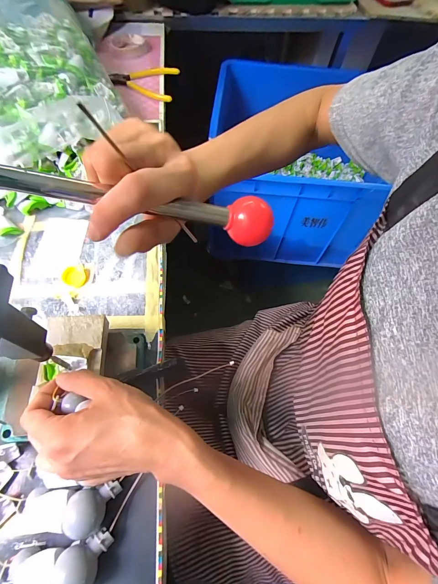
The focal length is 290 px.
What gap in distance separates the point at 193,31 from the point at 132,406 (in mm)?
961

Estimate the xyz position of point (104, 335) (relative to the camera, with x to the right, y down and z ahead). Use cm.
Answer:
(-12.6, 4.7, 32.0)

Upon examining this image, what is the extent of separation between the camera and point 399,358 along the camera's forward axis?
7.38 inches

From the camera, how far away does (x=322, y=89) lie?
0.35m

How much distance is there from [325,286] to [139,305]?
42.07 inches

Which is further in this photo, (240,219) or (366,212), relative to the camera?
(366,212)

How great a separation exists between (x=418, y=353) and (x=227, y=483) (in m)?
0.17

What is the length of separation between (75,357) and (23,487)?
13.6cm

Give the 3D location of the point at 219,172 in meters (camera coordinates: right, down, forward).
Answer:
(0.001, -0.121, 0.294)

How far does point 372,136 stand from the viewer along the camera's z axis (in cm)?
28.4

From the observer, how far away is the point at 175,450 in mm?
222

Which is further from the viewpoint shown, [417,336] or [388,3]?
[388,3]

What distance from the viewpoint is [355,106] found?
0.951 ft

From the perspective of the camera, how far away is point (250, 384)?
425 millimetres

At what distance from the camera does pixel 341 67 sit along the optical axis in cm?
90.6

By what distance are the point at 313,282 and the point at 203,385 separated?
0.91 meters

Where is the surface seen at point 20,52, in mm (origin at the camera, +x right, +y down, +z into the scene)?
(-310, -375, 458)

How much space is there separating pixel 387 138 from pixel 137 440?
1.100 ft

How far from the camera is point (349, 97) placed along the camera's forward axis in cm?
29.9

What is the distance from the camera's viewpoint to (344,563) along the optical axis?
0.23 m

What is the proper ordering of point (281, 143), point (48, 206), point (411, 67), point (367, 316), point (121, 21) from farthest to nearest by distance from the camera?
point (121, 21)
point (48, 206)
point (281, 143)
point (411, 67)
point (367, 316)

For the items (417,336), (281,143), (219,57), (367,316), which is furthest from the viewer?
(219,57)

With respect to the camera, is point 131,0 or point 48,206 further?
point 131,0
